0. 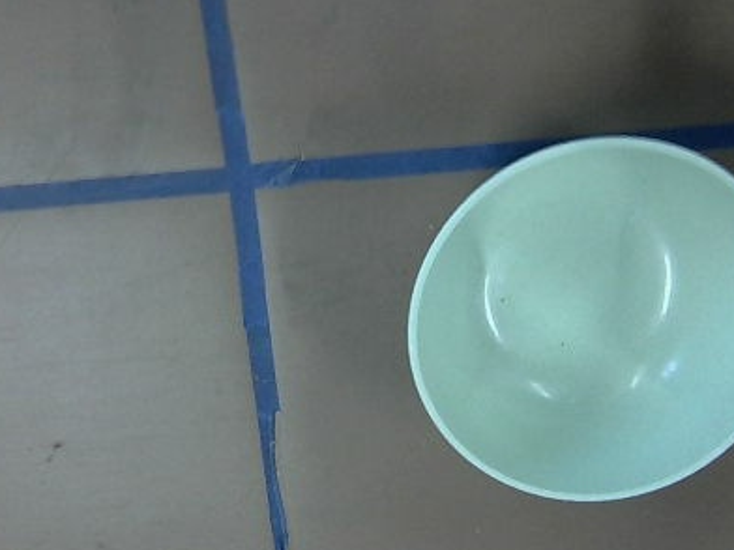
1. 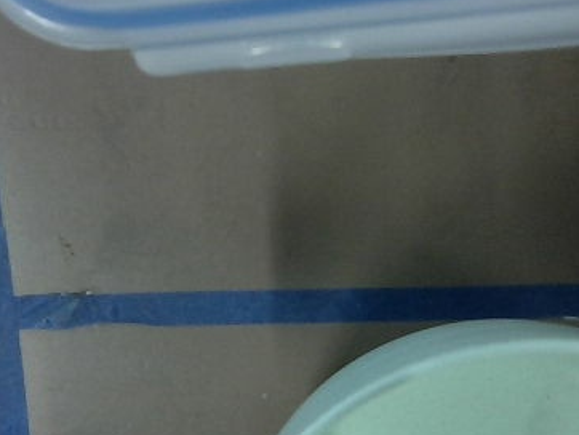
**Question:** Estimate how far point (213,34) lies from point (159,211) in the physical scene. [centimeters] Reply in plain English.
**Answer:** A string stretched from point (159,211) to point (213,34) would measure 9 cm.

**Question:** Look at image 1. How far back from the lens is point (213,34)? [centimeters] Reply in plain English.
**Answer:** The estimated depth of point (213,34) from the camera is 11 cm.

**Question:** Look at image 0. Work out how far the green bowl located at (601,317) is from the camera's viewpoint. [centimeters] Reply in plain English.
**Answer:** In camera coordinates, the green bowl located at (601,317) has a depth of 36 cm.

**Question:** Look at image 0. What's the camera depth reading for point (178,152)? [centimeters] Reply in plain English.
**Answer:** The camera is separated from point (178,152) by 34 cm.

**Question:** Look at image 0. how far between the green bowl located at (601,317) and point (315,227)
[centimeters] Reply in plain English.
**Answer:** The actual distance between the green bowl located at (601,317) and point (315,227) is close to 12 cm.

